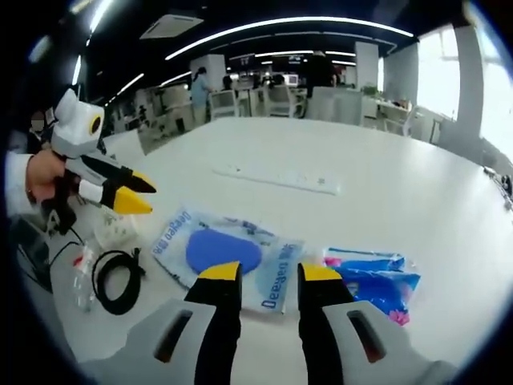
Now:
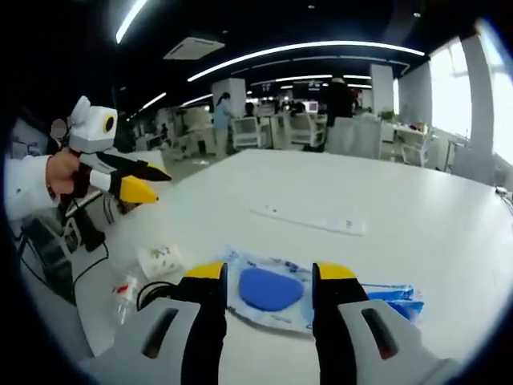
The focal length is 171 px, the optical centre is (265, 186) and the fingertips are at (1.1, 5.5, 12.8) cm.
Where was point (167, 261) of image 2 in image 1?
[119, 227]
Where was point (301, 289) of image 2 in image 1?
[259, 255]
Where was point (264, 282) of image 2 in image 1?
[215, 246]
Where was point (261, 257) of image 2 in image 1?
[216, 218]
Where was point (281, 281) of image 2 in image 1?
[236, 245]
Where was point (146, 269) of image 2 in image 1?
[99, 238]
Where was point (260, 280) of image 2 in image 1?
[210, 243]
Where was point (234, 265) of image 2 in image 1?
[184, 227]
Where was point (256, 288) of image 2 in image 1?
[205, 252]
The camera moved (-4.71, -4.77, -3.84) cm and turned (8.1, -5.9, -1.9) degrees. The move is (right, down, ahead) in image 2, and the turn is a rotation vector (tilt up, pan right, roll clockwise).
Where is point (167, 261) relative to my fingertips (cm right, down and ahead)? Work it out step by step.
Match in image 1: (119, 227)
Lens distortion: too large to triangulate
Depth ~ 25.6 cm
Right of the camera ~ -18.4 cm
Down from the camera ~ 14.0 cm
From the fingertips = (right, down, depth) - fingertips = (-18.4, 14.0, 25.6) - (1.1, 5.5, 12.8) = (-19.5, 8.5, 12.8) cm
If I closed now, would that point be between the fingertips? no
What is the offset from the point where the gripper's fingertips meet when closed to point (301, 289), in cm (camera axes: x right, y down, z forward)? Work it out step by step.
Match in image 1: (259, 255)
Lens distortion: too large to triangulate
Depth ~ 22.5 cm
Right of the camera ~ 5.6 cm
Down from the camera ~ 15.9 cm
From the fingertips = (right, down, depth) - fingertips = (5.6, 15.9, 22.5) - (1.1, 5.5, 12.8) = (4.5, 10.4, 9.7) cm
If I closed now, would that point be between the fingertips? no
